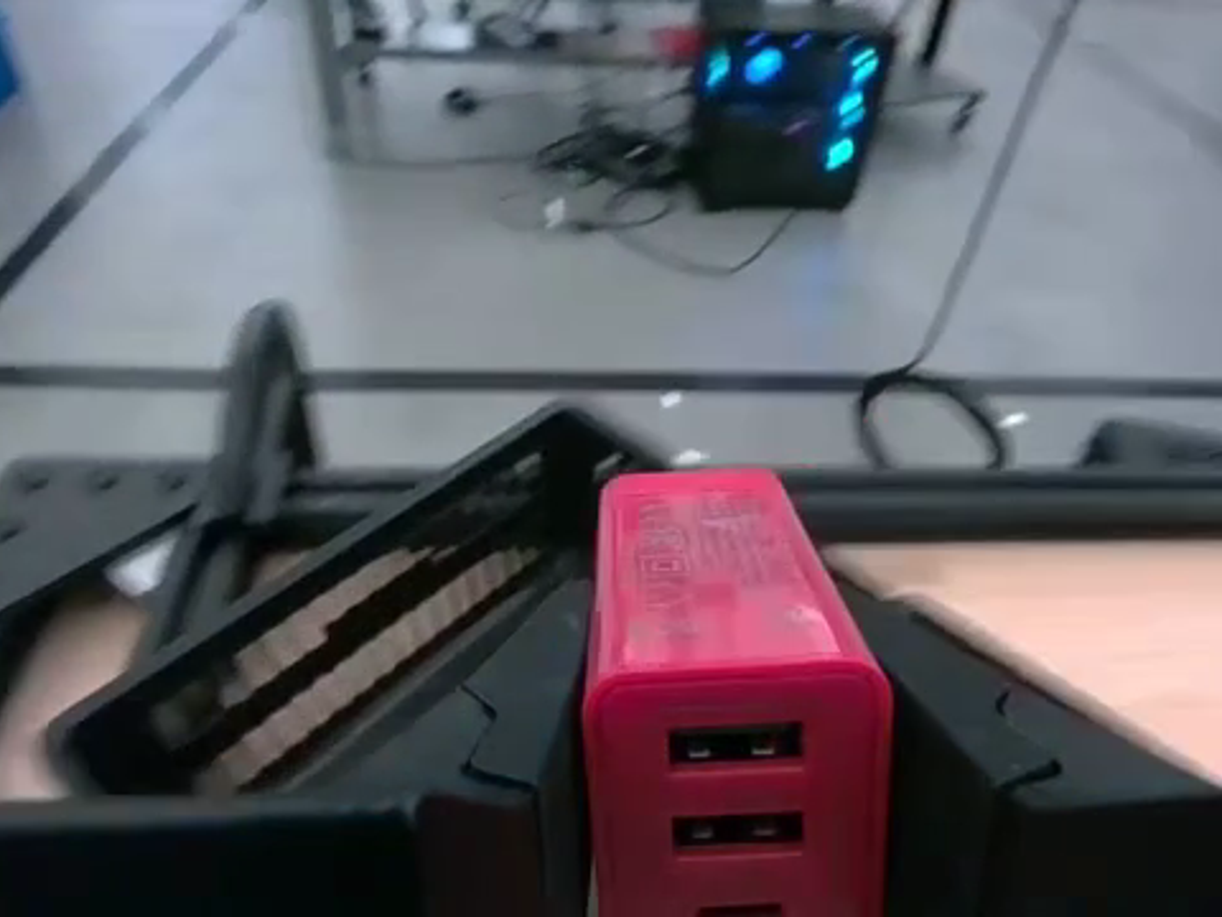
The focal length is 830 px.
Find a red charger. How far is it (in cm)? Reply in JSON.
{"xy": [734, 689], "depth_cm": 7.3}
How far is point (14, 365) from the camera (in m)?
1.60
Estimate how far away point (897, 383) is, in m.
1.46
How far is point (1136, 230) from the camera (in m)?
2.37
